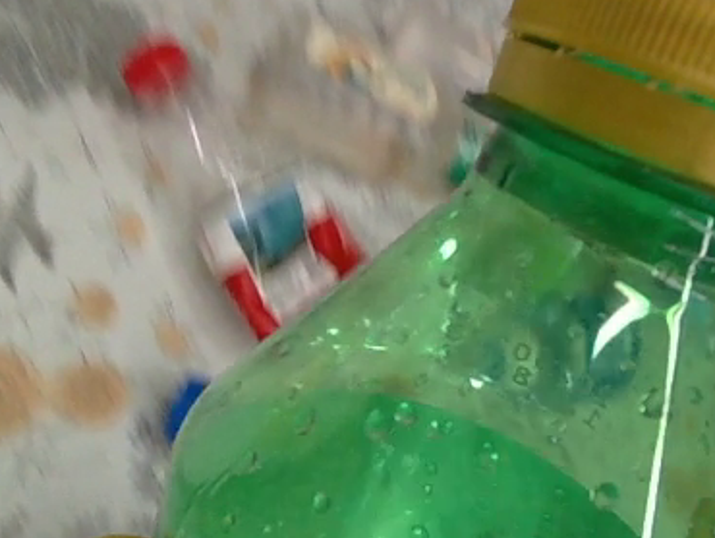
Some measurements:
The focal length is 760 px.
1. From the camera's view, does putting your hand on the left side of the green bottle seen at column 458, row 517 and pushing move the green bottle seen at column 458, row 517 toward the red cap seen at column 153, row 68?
No
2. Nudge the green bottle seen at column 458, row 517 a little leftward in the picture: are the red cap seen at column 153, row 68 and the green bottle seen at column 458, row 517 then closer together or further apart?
Closer together
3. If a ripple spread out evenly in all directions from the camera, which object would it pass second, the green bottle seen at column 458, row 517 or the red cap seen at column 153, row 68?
The red cap
